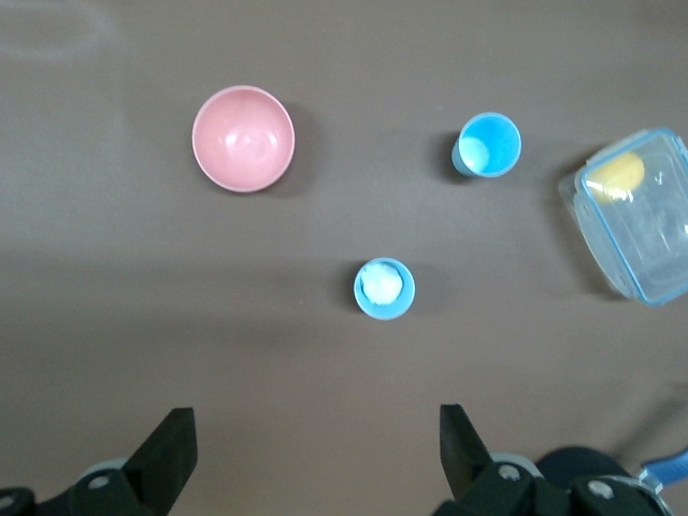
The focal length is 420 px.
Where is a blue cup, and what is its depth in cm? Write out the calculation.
Pixel: (486, 151)
Edges: (486, 113), (486, 176)
Span in pixels = 176 - 113 = 63 px
Actual span ≈ 8.3 cm
Distance = focal length × actual span / span in pixels = 420 × 8.3 / 63 = 55.3 cm
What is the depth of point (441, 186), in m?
0.59
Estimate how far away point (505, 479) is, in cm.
10.0
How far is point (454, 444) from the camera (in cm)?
12.8
